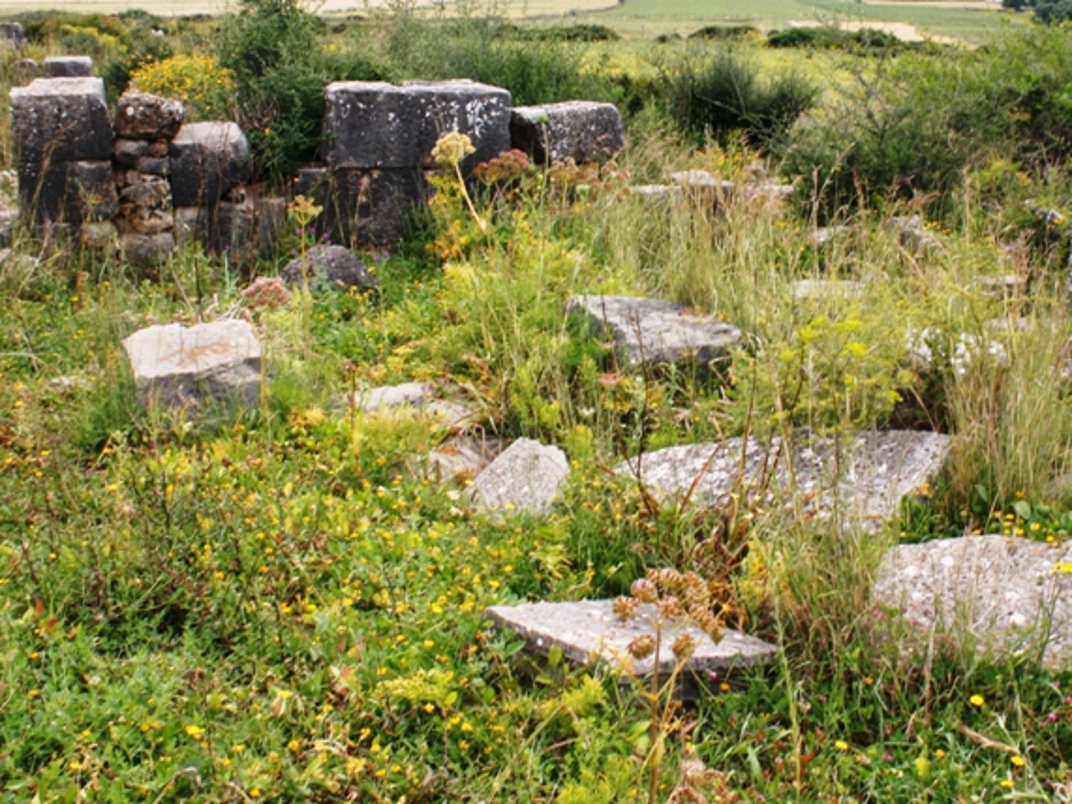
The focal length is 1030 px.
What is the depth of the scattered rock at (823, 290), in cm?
503.9
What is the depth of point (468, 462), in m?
4.605
